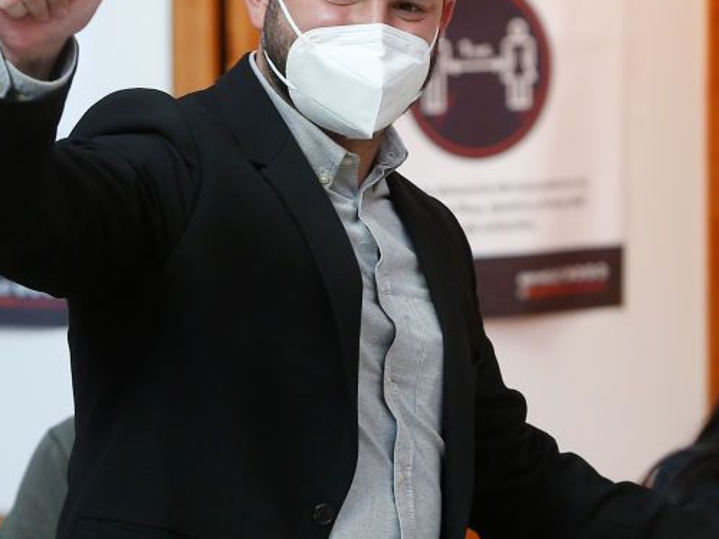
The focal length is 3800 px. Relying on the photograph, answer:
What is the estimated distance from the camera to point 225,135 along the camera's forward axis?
3.37m

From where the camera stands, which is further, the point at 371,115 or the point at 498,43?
the point at 498,43

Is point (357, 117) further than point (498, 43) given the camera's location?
No

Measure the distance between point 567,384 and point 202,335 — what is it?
5574mm

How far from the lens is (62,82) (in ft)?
9.39

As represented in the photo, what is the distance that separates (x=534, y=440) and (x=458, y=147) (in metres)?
4.37

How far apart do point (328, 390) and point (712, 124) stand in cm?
563

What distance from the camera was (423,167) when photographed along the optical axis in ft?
27.6

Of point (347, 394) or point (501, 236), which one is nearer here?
point (347, 394)

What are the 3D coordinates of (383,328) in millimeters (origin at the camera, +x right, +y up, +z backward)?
(22, -54, -3479)

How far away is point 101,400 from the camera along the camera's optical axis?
10.7ft

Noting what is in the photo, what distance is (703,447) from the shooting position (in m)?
5.62

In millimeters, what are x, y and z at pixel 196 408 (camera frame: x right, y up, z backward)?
(-139, -119, -3235)

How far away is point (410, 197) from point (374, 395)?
1.28ft

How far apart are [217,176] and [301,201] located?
12 cm

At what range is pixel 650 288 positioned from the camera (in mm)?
8847

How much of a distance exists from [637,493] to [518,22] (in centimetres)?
446

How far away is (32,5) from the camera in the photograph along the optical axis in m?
2.78

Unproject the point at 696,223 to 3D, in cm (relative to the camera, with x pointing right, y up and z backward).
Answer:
(79, 11, -890)

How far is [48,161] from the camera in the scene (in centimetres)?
284

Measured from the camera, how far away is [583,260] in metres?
8.69
